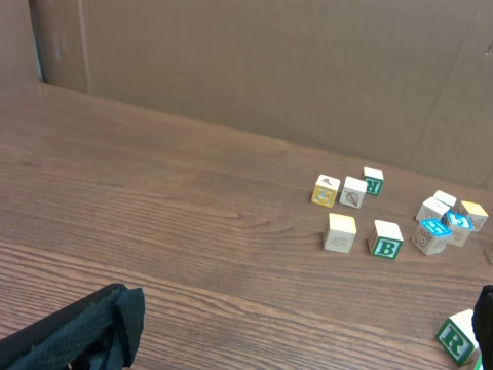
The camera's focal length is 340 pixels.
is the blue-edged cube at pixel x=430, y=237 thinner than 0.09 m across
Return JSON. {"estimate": true}
